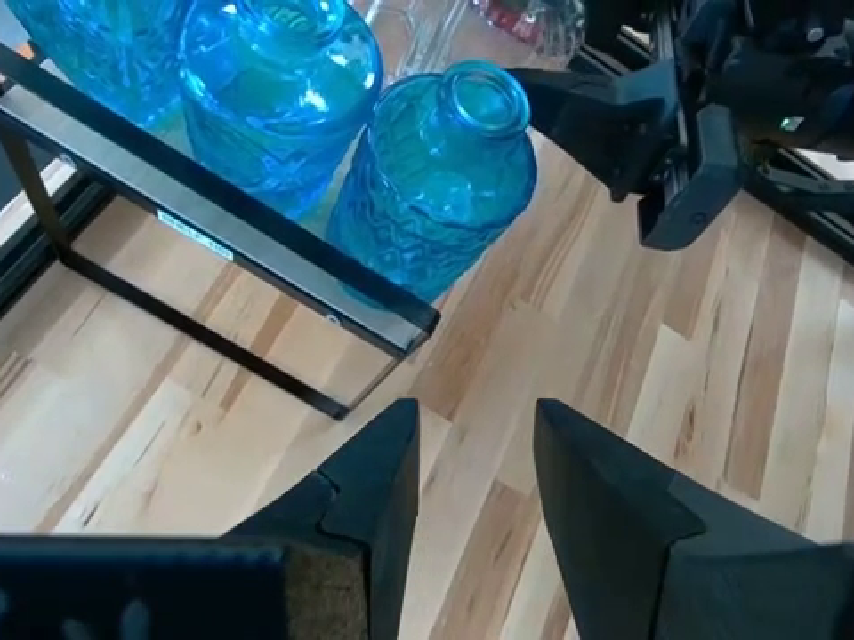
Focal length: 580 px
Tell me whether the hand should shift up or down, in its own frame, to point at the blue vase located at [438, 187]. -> Up
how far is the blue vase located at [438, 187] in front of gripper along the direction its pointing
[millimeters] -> Approx. 92 millimeters
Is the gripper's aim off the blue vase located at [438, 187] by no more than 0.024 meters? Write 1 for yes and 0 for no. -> 0
